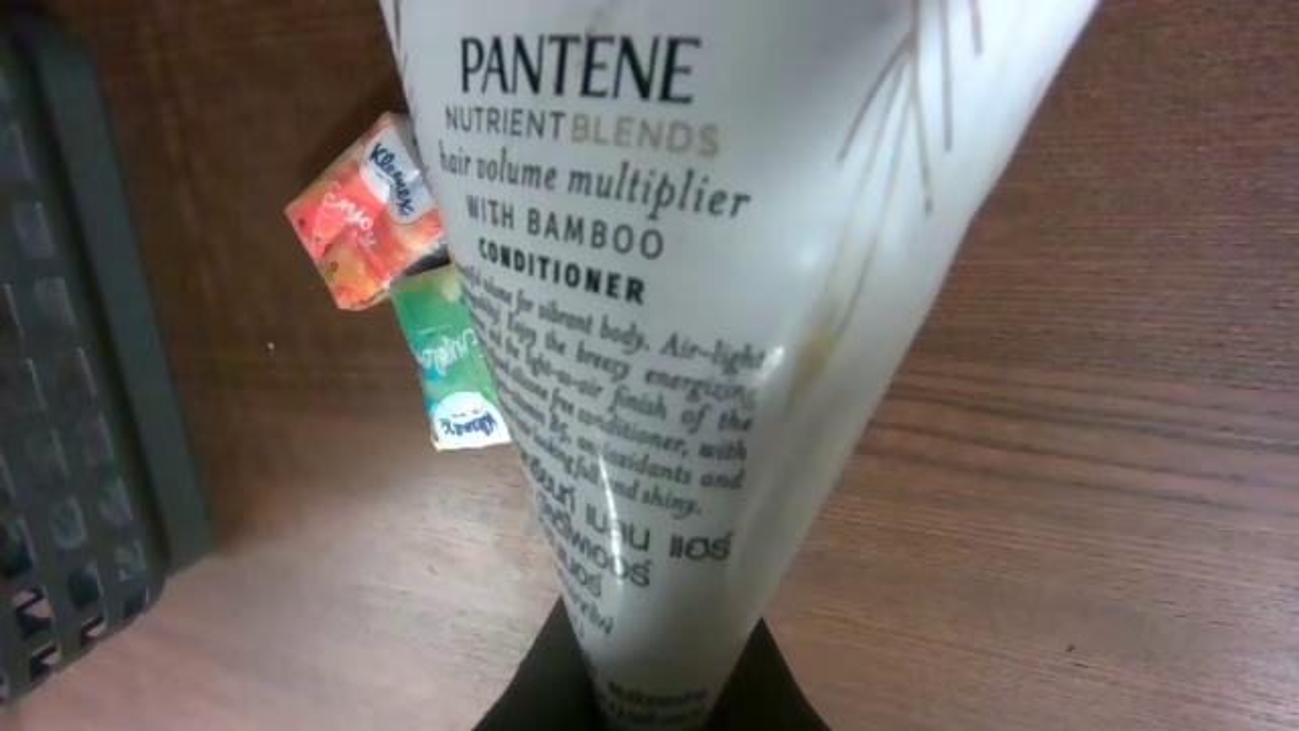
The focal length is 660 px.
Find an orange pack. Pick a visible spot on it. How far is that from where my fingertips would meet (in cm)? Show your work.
Where the fingertips would meet: at (642, 605), depth ≈ 9.5 cm
Orange pack: at (362, 216), depth ≈ 26.9 cm
Ahead = object depth − fingertip depth = 26.9 − 9.5 = 17.4 cm
Right of the fingertips ≈ -11.5 cm
Down from the fingertips ≈ -9.5 cm
Total distance = √(ahead² + right² + down²) = √(17.4² + (-11.5)² + (-9.5)²) = 22.9 cm
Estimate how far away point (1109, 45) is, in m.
0.178
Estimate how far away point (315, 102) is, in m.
0.294
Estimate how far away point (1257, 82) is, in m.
0.168
